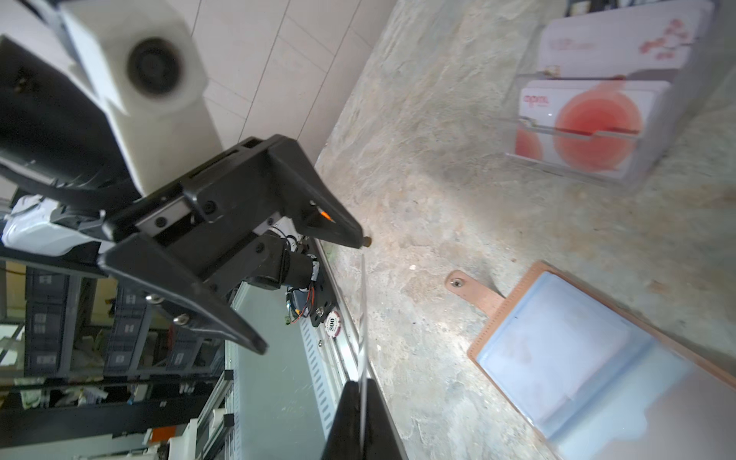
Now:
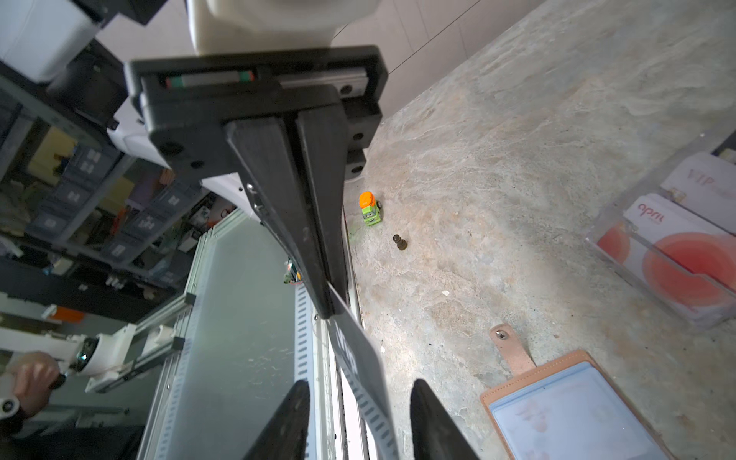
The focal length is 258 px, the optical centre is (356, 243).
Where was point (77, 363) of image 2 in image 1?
out of view
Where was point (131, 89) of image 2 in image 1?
moved
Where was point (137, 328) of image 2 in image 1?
[198, 420]
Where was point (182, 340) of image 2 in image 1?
[232, 416]
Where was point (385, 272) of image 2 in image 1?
[361, 274]
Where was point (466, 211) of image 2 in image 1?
[407, 183]
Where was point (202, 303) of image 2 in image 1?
[238, 375]
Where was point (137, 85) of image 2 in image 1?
moved
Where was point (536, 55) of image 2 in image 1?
[420, 16]
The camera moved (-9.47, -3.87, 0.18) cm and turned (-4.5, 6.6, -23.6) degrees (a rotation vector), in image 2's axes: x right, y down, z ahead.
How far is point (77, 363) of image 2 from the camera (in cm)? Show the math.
Same point in image 1: out of view, so can't triangulate
Depth ≈ 73.8 cm
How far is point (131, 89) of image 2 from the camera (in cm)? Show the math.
Same point in image 1: it moved, so can't triangulate
Depth ≈ 9.3 cm
